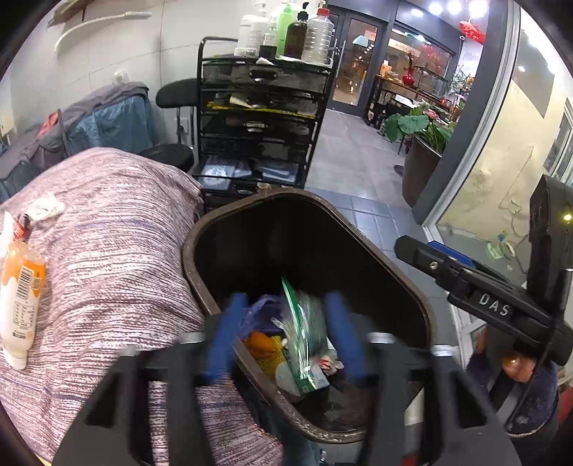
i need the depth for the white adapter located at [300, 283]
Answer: No white adapter in view, so I can't say.
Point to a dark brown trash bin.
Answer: [412, 294]
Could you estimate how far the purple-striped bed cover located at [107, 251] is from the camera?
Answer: about 0.139 meters
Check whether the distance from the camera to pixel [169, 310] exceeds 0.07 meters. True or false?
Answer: true
